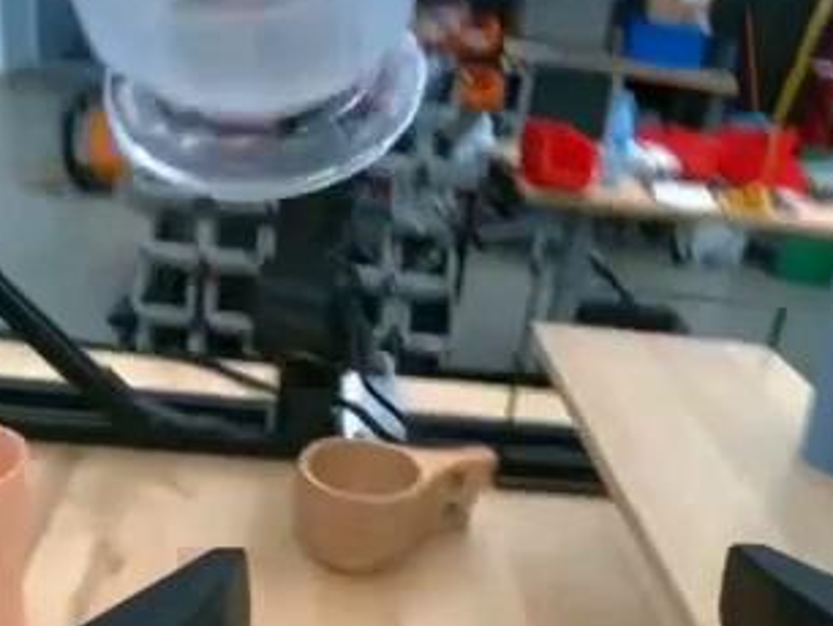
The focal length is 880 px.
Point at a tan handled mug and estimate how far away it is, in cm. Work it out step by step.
Location: (385, 493)
Edge pixels: (390, 564), (397, 447)
Span in the image = √((397 - 390)² + (564 - 447)²) = 117 px
Actual span ≈ 8.4 cm
Depth = focal length × actual span / span in the image = 880 × 8.4 / 117 = 63.2 cm
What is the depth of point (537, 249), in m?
4.145
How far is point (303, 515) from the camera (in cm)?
60.3
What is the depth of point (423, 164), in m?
2.159
